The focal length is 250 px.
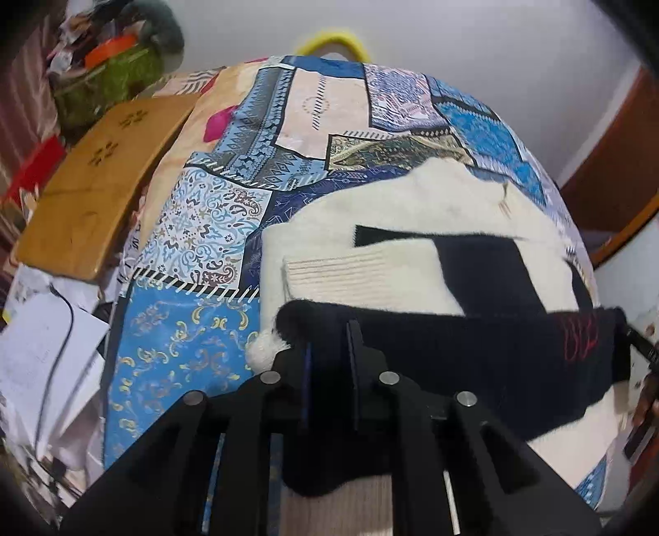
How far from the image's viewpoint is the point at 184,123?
0.413 meters

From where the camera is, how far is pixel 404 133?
0.430 m

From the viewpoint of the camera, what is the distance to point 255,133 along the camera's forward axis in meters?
0.360

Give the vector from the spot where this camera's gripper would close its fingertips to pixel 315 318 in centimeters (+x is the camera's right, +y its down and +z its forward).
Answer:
(-0.8, -0.6, 0.7)

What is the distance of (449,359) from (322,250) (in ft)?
0.364

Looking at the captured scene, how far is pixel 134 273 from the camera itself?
0.189 metres

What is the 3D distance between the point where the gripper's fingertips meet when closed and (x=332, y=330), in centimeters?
0.2

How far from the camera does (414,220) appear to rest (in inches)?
8.58

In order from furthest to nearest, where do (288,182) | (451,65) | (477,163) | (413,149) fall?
(451,65) → (413,149) → (477,163) → (288,182)

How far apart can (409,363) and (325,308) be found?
0.058 m

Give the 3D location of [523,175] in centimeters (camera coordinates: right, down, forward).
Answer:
(44.5, -20.8, 43.1)

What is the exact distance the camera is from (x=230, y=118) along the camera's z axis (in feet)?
1.152

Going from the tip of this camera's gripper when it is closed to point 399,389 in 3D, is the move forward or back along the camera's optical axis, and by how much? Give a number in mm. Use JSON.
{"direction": "back", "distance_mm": 58}

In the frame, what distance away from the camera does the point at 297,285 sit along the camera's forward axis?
16.0cm

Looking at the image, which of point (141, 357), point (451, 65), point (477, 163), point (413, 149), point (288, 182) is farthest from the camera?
point (451, 65)

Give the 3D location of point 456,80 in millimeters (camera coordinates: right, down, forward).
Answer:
(741, -1087, 1052)

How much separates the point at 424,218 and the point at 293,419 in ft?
0.664

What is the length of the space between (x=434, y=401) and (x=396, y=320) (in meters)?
0.082

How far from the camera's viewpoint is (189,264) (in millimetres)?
211

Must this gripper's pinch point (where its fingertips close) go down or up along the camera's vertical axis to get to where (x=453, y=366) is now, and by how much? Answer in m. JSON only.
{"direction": "down", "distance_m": 0.028}

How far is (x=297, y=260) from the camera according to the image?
16.6 centimetres

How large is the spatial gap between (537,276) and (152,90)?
1.053 metres

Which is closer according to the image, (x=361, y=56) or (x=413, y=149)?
(x=413, y=149)

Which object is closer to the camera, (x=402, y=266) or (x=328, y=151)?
(x=402, y=266)

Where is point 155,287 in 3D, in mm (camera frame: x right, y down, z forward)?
(-157, 19, 188)

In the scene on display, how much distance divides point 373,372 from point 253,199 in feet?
0.764

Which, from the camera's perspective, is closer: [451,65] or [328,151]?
[328,151]
